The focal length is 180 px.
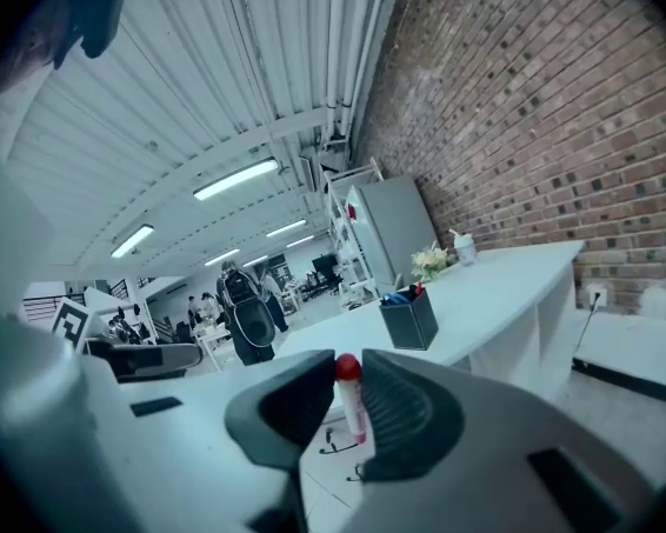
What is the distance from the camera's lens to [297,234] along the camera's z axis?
4.340m

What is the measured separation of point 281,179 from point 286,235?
57.88 inches

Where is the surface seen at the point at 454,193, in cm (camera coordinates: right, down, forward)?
(85.9, -51.8, 103.4)

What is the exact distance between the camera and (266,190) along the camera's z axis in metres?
3.329

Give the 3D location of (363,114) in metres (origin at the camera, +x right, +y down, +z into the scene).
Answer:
(0.332, -1.846, 1.724)

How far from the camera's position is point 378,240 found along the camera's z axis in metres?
1.321

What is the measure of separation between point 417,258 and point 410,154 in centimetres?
111.4

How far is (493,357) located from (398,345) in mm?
239

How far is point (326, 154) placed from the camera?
2.358 metres

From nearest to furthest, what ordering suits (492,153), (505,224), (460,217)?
1. (492,153)
2. (505,224)
3. (460,217)

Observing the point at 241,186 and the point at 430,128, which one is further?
the point at 241,186

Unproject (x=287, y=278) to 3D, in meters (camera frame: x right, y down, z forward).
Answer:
(-1.145, 0.300, 4.440)

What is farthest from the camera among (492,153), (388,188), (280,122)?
(280,122)

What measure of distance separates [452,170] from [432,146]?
0.825 ft

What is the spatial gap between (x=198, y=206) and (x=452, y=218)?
153.23 inches

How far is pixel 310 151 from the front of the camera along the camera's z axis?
2413 millimetres

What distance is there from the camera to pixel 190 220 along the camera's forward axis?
10.119 feet

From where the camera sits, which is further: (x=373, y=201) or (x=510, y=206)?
(x=373, y=201)

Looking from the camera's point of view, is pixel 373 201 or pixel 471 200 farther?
pixel 373 201

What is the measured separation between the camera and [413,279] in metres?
1.321

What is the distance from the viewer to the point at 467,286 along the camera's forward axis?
1.786 feet

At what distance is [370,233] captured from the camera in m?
1.372

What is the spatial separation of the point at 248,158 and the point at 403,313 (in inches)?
114.25
